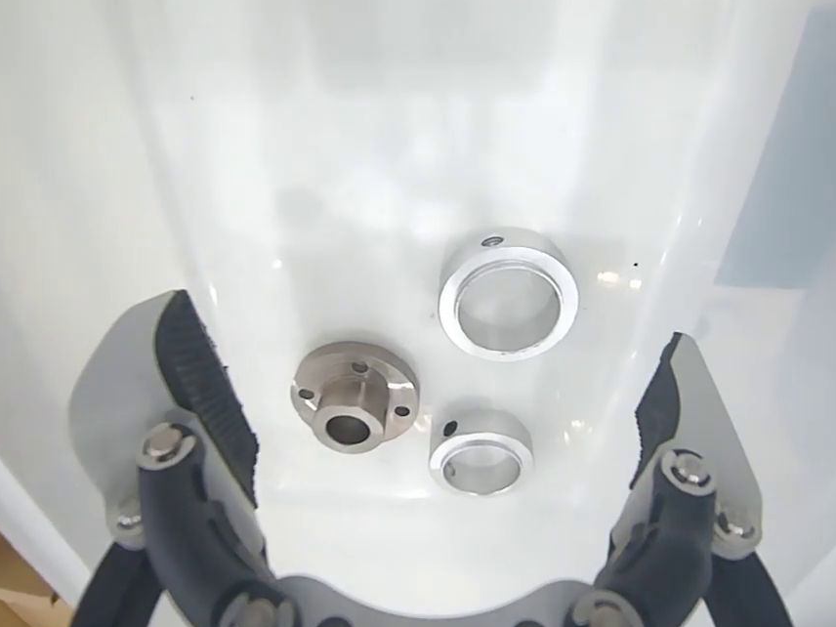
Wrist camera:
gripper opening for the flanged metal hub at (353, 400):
0.05 m
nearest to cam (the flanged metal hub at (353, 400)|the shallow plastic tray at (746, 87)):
The shallow plastic tray
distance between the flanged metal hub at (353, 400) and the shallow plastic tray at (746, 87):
0.17 m
